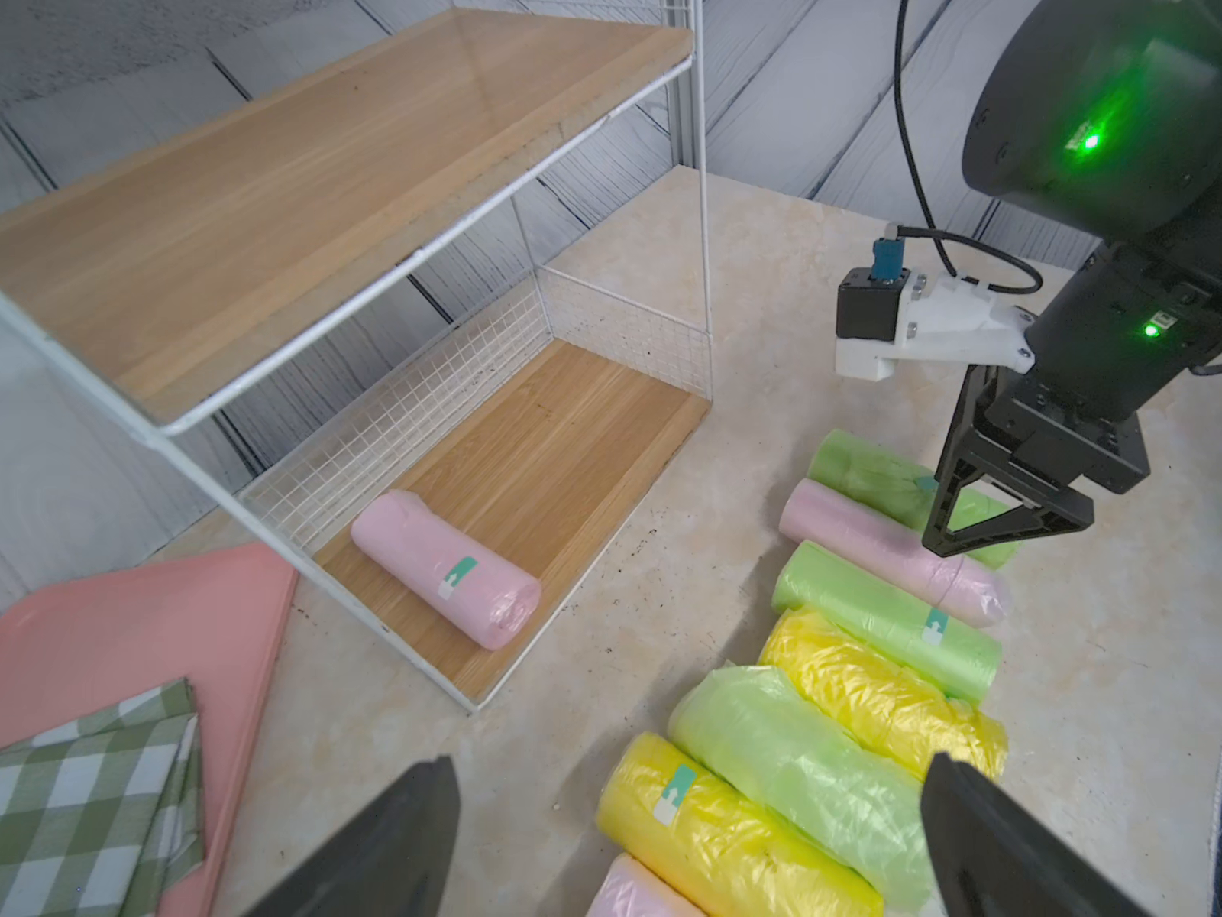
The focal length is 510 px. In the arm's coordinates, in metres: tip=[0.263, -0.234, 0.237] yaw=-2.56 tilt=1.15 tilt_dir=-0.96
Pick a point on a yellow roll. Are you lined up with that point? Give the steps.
Yellow roll: at (716, 826)
Spot straight below the gripper: (702, 867)
Error right in the picture: about 0.007 m
Error up in the picture: about 0.016 m
Picture right, in the arm's axes = (cos(yaw), sin(yaw)) = (cos(-2.56), sin(-2.56)) = (-0.836, -0.549)
Picture up, in the arm's axes = (-sin(yaw), cos(yaw)) = (0.549, -0.836)
Move = error right * picture right + error up * picture up = 0.007 * (-0.836, -0.549) + 0.016 * (0.549, -0.836) = (0.003, -0.017) m
Goal = tip + move = (0.263, -0.234) + (0.003, -0.017) = (0.266, -0.251) m
Distance to move = sqrt(0.003^2 + (-0.017)^2) = 0.017 m
Lined up (within 0.02 m)? 0.017 < 0.02, so yes
